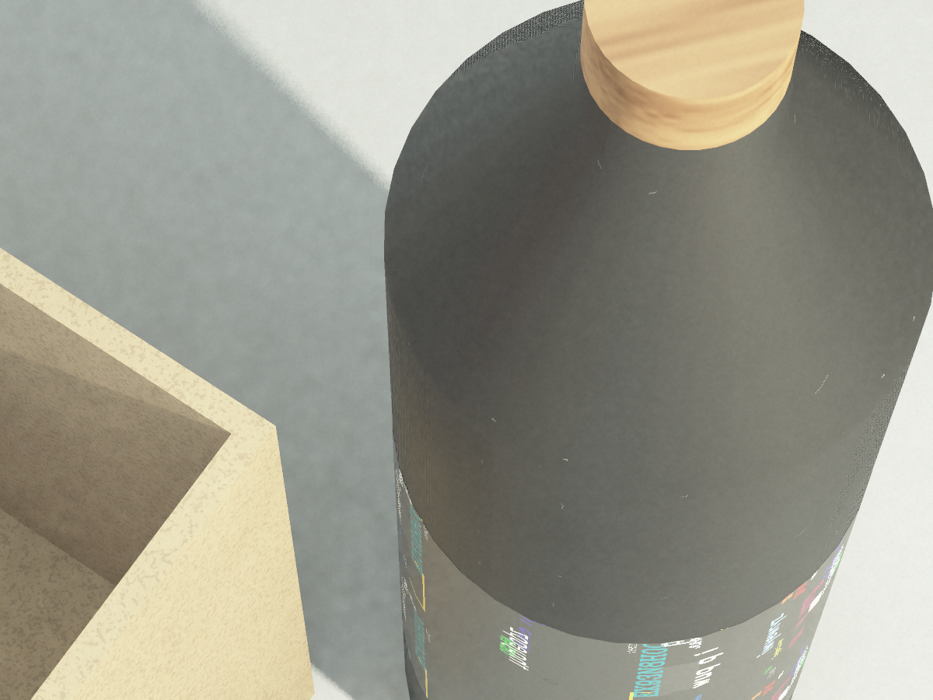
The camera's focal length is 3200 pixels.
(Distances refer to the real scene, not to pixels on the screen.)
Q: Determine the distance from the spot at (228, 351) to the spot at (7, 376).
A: 13.0 centimetres
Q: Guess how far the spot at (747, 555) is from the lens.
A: 52.8 centimetres
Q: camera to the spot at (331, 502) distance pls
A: 73.8 centimetres
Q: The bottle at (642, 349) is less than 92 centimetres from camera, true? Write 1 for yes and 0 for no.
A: 1
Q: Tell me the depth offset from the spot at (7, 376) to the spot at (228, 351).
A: 12.5 centimetres
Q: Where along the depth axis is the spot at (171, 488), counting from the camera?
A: 62.1 centimetres
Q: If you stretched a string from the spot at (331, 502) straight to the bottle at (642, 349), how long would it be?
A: 27.3 centimetres
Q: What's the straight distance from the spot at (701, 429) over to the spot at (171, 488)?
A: 16.6 centimetres
